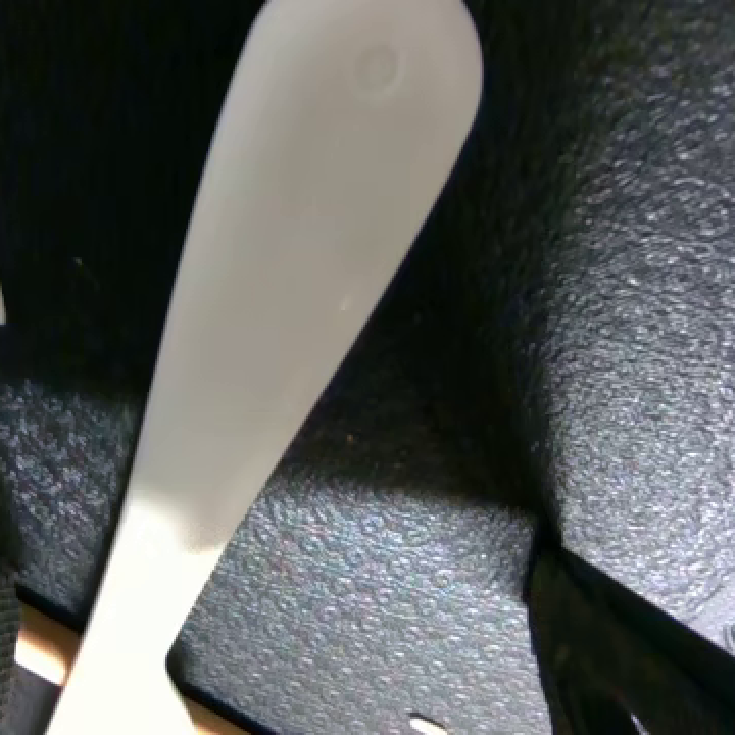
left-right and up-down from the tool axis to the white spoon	1 cm right, 7 cm up
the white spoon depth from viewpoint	7 cm
